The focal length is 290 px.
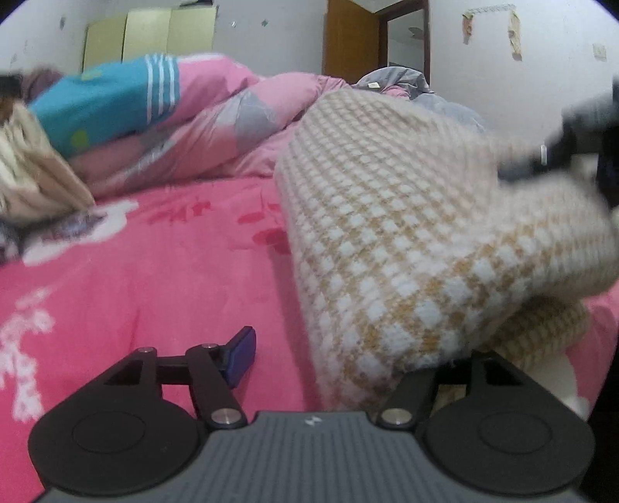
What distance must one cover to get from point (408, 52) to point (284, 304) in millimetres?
3293

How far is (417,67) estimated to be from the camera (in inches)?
94.66

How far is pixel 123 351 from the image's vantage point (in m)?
0.153

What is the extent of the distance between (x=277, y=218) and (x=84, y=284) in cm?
28.1

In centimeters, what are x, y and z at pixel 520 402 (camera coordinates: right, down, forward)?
(5.5, 3.6, 5.4)

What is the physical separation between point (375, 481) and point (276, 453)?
0.020 metres

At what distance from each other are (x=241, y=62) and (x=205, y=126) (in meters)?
2.090

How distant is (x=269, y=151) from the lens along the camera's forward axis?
0.678 meters

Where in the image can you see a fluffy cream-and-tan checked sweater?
(387, 232)

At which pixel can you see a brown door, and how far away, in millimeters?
[348, 39], 2060 millimeters

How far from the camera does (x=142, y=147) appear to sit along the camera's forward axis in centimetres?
52.9

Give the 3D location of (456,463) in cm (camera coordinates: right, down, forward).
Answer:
(2.8, 3.9, 4.1)

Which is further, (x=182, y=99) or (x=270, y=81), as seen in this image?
(x=270, y=81)

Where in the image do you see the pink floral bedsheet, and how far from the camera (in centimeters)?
[155,279], 23.9 centimeters

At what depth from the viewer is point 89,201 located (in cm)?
46.8

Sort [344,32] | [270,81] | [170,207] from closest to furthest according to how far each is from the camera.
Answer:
[170,207] < [270,81] < [344,32]

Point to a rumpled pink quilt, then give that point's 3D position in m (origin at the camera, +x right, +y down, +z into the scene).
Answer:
(232,128), at (-0.189, -0.331, 0.625)

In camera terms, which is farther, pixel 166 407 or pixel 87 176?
pixel 87 176

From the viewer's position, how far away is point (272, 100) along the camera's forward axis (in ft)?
2.278

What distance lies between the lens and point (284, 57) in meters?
2.131

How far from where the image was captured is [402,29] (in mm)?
2109
